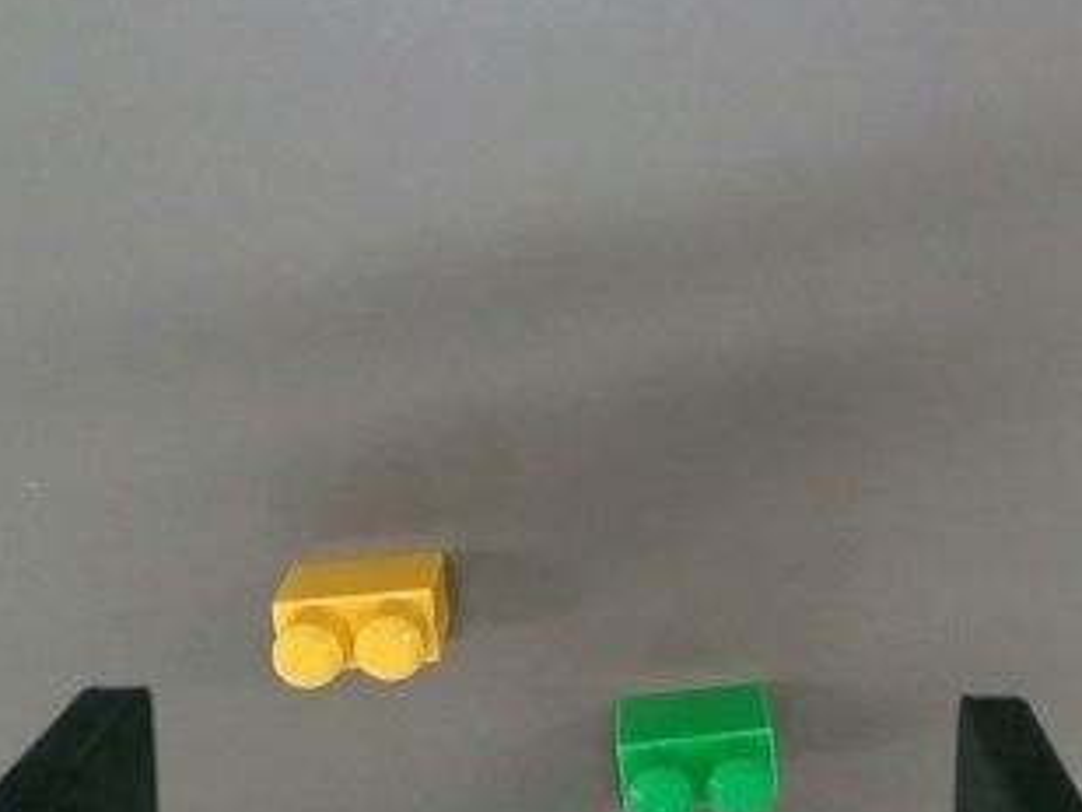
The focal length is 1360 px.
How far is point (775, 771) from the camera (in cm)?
53.5
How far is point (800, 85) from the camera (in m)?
0.54
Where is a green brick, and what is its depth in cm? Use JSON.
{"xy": [688, 747], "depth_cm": 54.2}
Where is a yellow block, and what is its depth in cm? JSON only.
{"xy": [362, 614], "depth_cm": 52.0}
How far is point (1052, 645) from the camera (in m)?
0.58
